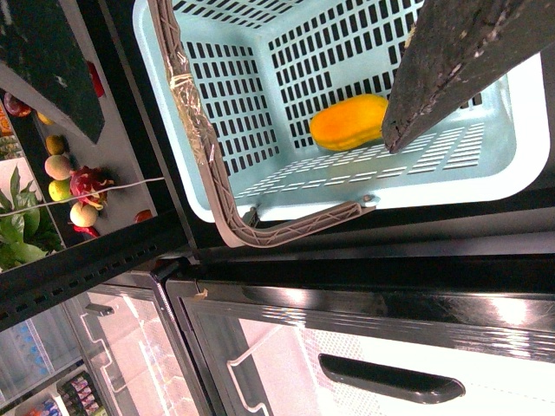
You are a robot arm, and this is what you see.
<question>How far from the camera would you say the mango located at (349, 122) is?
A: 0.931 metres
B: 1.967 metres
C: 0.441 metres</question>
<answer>C</answer>
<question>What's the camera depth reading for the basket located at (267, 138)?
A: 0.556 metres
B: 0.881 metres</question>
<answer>A</answer>
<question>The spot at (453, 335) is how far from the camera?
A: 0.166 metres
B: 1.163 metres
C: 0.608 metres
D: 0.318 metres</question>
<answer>D</answer>
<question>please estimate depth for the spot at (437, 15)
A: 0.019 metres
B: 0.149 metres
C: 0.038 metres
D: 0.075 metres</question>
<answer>D</answer>
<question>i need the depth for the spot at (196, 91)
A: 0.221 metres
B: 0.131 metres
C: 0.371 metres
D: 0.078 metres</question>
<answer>A</answer>
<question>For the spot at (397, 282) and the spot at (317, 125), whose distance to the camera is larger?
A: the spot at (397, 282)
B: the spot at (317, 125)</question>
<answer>B</answer>
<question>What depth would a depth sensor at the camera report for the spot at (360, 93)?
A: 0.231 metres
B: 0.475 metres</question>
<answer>B</answer>
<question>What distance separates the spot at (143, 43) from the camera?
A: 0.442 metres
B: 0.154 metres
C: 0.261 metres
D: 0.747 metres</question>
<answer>A</answer>
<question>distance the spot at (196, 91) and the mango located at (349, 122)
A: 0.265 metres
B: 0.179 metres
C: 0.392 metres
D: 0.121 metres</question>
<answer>A</answer>
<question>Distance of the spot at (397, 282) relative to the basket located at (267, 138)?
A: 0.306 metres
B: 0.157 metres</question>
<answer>A</answer>
